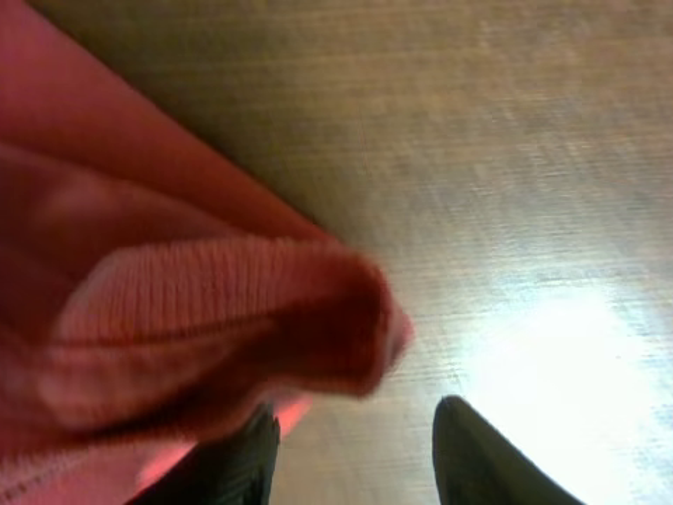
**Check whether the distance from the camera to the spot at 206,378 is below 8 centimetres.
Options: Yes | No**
No

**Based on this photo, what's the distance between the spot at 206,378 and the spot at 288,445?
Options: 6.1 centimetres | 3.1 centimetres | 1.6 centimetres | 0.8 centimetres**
3.1 centimetres

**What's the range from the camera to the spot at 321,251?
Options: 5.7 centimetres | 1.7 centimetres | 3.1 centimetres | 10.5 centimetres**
10.5 centimetres

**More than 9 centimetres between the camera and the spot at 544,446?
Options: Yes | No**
Yes

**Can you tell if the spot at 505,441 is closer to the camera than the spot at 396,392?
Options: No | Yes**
Yes

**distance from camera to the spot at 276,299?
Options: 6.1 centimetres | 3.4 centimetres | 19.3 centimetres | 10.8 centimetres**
10.8 centimetres

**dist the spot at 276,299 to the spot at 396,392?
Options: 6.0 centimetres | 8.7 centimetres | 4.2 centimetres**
4.2 centimetres

